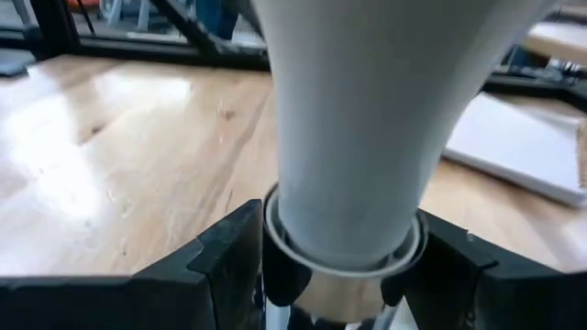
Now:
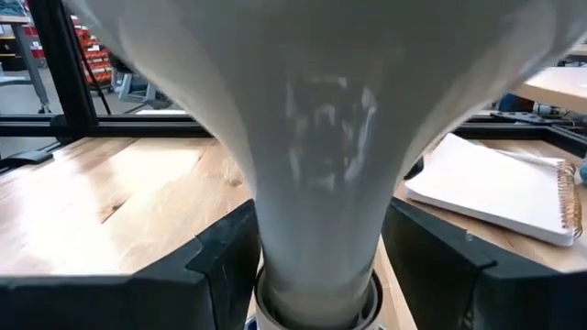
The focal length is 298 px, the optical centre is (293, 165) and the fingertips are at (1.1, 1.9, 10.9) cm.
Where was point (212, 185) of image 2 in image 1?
[204, 116]
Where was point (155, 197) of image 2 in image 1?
[140, 123]
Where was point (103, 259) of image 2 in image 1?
[80, 184]
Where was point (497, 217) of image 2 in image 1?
[510, 172]
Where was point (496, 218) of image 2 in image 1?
[509, 173]
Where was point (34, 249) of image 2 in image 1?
[8, 168]
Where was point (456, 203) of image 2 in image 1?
[471, 155]
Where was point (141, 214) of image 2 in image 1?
[124, 139]
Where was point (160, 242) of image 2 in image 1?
[142, 169]
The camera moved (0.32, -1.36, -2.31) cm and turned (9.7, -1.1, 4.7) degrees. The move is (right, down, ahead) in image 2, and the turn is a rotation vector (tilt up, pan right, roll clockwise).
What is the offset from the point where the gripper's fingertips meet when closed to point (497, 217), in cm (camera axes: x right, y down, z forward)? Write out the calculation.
In image 1: (510, 172)
Lens distortion: small
Corrected for the turn = (510, 172) rotated by (-9.7, 1.1, -4.7) degrees = (524, 205)
Disparity in x = 524 − 497 = 27 px
Pixels from centre = 524 − 293 = 231 px
Depth = (focal length × move right − pixels from centre × move ahead) / disparity = (298 × 0.32 − 231 × (-2.31)) / 27 = (95.36 − (-533.61)) / 27 = 628.97 / 27 = 23.3 cm
Right of the camera ≈ 16.2 cm
Down from the camera ≈ 4.2 cm
From the fingertips = (right, down, depth) − fingertips = (16.2, 4.2, 23.3) − (1.1, 1.9, 10.9) = (15.1, 2.3, 12.4) cm
Would closing now pinch that exact spot? no
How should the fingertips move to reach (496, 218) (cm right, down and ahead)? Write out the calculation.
In image 1: (509, 173)
Lens distortion: small
Corrected for the turn = (509, 173) rotated by (-9.7, 1.1, -4.7) degrees = (523, 206)
Disparity in x = 523 − 496 = 27 px
Pixels from centre = 523 − 293 = 230 px
Depth = (focal length × move right − pixels from centre × move ahead) / disparity = (298 × 0.32 − 230 × (-2.31)) / 27 = (95.36 − (-531.3)) / 27 = 626.66 / 27 = 23.2 cm
Right of the camera ≈ 16.1 cm
Down from the camera ≈ 4.2 cm
From the fingertips = (right, down, depth) − fingertips = (16.1, 4.2, 23.2) − (1.1, 1.9, 10.9) = (15.0, 2.3, 12.3) cm
Would closing now pinch that exact spot? no
